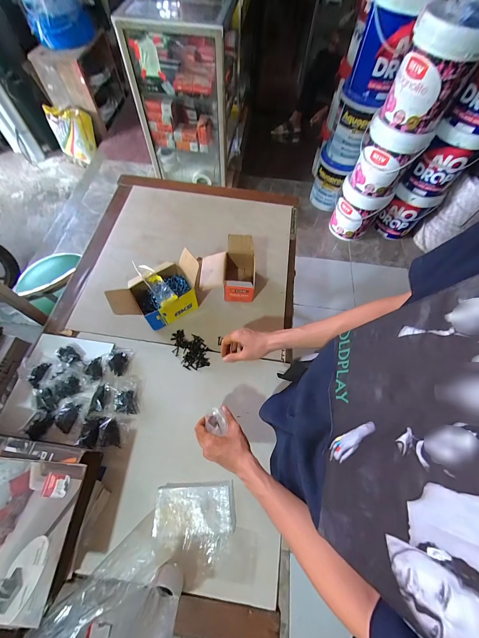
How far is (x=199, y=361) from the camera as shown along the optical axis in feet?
2.218

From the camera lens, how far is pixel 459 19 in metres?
0.942

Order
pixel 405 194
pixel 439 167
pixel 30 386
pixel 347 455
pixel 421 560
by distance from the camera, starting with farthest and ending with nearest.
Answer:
pixel 405 194
pixel 439 167
pixel 30 386
pixel 347 455
pixel 421 560

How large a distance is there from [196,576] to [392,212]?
209.7cm

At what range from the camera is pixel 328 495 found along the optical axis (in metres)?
0.270

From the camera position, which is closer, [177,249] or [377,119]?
[177,249]

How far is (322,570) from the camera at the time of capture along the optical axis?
30.6cm

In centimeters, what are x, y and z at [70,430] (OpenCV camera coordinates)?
(-38.1, 25.3, 58.7)

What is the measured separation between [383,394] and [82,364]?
2.188 feet

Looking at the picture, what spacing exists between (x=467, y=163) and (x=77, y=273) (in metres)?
1.974

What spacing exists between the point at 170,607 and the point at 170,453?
0.239m

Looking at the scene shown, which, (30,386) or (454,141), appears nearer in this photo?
(30,386)

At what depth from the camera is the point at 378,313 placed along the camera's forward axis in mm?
423

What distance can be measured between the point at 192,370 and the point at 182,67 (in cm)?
137.3

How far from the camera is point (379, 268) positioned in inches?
70.50

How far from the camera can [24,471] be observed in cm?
46.8

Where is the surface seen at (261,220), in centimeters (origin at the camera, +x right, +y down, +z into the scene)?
(8.0, -35.4, 93.2)

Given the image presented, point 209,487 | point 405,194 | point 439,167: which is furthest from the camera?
point 405,194

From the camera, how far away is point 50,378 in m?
0.618

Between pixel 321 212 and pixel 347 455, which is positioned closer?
pixel 347 455

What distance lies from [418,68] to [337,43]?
1240 millimetres

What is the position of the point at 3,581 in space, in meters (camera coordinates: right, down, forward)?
(-0.366, 0.407, 0.402)

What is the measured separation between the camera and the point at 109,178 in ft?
7.293
